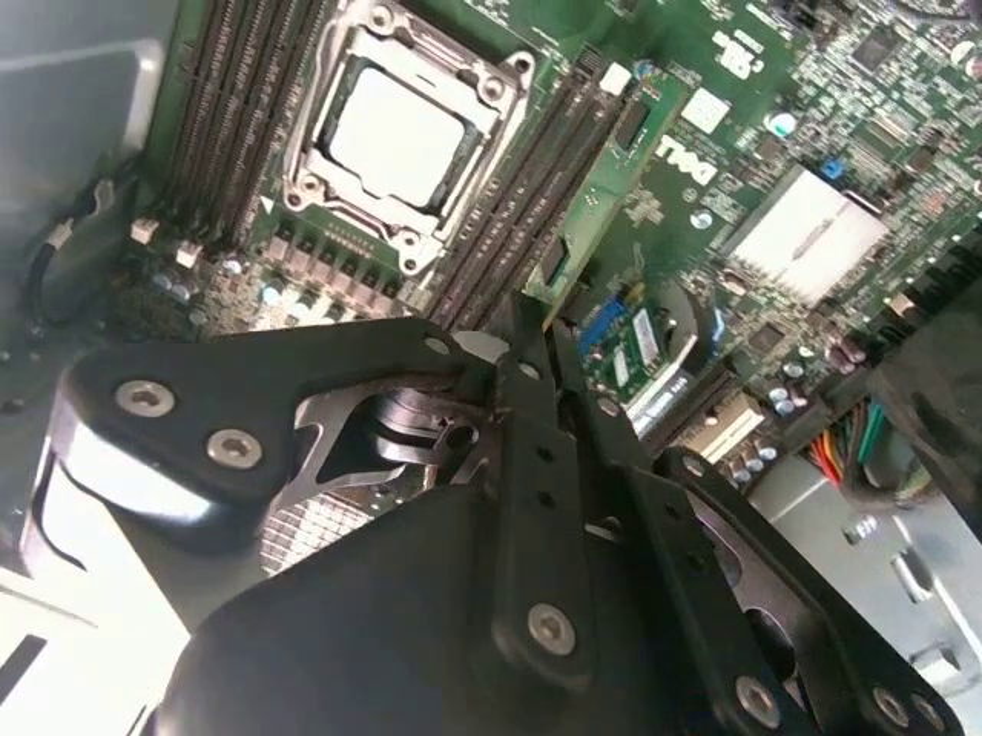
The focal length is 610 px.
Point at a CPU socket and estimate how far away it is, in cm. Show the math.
Pixel: (407, 129)
Edges: (367, 232), (440, 32)
Apparent span = sqrt((440 - 367)^2 + (232 - 32)^2) = 213 px
Physical span: about 8.3 cm
Distance from the camera = focal length * physical span / apparent span = 610 * 8.3 / 213 = 23.8 cm
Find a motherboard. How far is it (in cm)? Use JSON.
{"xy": [731, 187], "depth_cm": 24.0}
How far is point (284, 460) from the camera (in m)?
0.076
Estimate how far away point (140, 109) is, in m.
0.241
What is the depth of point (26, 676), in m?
1.258
